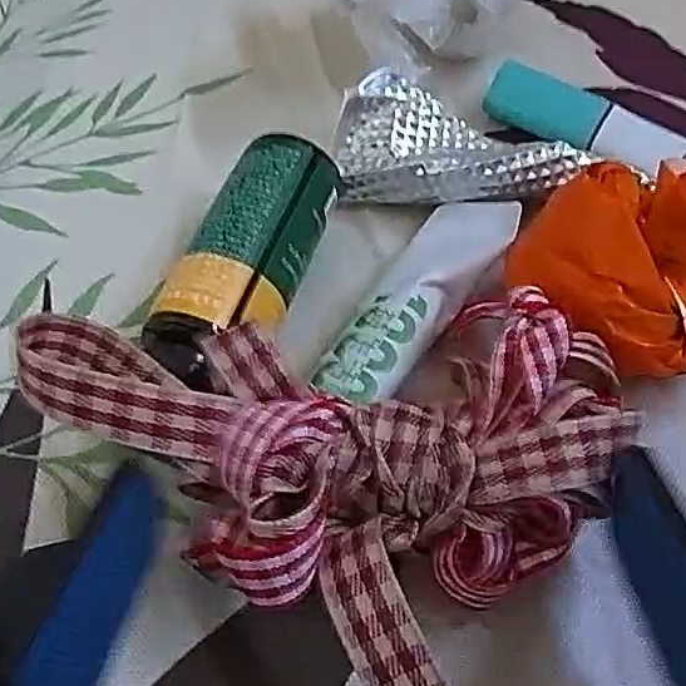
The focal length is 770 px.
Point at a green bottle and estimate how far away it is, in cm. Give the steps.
Pixel: (257, 222)
Endpoints: (196, 230), (297, 292)
Span in the image = sqrt((297 - 196)^2 + (292 - 230)^2) = 119 px
Real span ≈ 2.3 cm
Distance = focal length * real span / span in the image = 770 * 2.3 / 119 = 14.9 cm
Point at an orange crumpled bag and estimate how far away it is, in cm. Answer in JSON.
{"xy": [645, 260], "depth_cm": 12.3}
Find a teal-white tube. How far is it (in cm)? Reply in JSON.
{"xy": [569, 110], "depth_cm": 18.7}
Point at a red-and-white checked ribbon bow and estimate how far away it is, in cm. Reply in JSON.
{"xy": [356, 450], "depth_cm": 10.8}
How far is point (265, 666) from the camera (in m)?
0.110
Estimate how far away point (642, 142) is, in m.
0.182
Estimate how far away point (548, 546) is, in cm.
11.0
